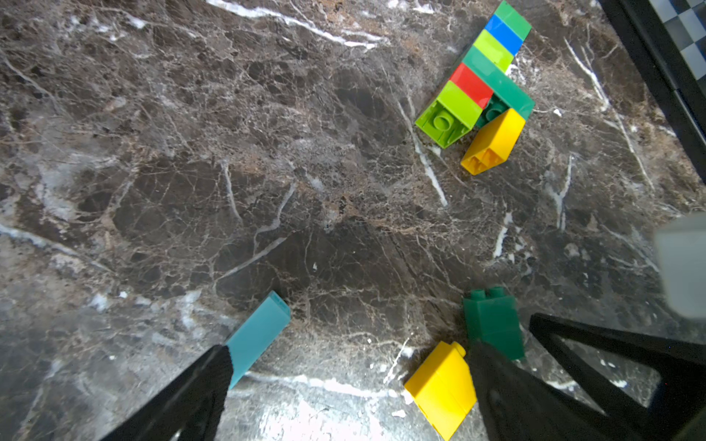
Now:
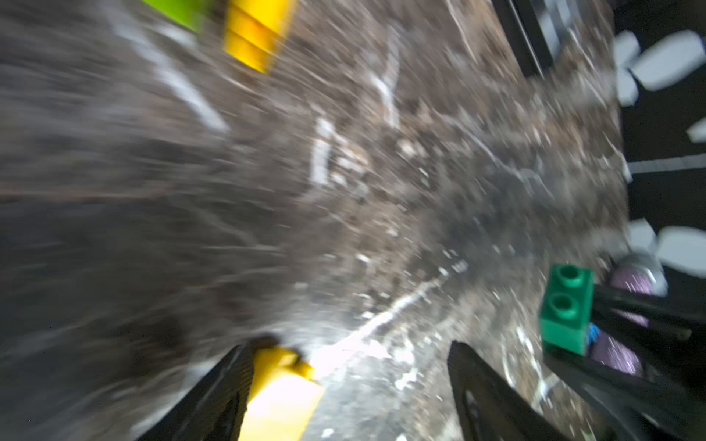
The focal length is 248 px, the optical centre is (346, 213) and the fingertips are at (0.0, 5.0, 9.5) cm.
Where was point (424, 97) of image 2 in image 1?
[596, 214]
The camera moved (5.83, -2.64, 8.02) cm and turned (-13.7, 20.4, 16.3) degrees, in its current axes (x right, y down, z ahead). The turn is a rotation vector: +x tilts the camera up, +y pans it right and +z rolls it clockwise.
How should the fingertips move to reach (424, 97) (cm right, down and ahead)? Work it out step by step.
Match in image 1: (596, 214)
Lens distortion: small
With the camera's turn undone = (596, 214) rotated by (13.7, -20.4, -16.3) degrees = (454, 113)
Parallax in x = 454 − 424 = 30 px
Pixels from centre = 454 − 346 = 108 px
Depth = (focal length × move right − pixels from centre × move ahead) ÷ parallax = (248 × 5.83 − 108 × 8.02) ÷ 30 = (1445.84 − 866.16) ÷ 30 = 579.68 ÷ 30 = 19.3 cm
Right of the camera ≈ 6.1 cm
Down from the camera ≈ -8.5 cm
Offset = (right, down, depth) − fingertips = (6.1, -8.5, 19.3) − (0.0, 5.0, 9.5) = (6.1, -13.5, 9.8) cm
Between the fingers? no
